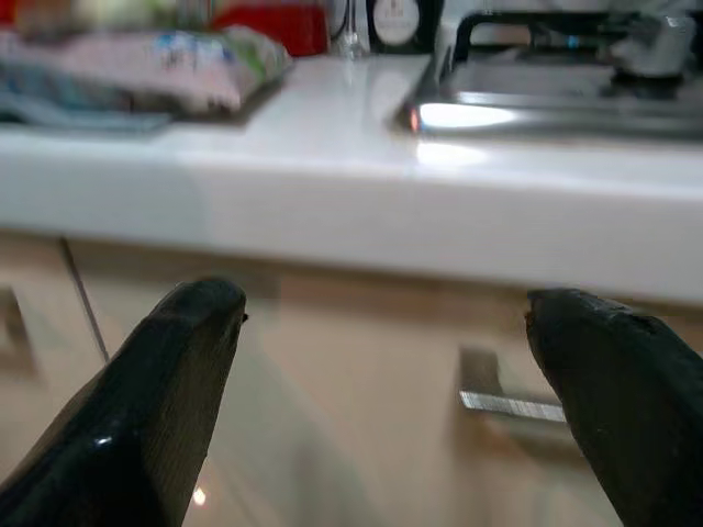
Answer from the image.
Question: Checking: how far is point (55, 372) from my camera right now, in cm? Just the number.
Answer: 25.9

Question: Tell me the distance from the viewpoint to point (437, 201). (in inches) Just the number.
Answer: 5.8

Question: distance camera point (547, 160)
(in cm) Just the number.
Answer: 15.6

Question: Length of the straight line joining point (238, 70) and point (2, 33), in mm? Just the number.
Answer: 106

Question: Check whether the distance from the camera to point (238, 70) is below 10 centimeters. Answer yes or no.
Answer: no

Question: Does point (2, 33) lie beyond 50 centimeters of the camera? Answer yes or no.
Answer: no

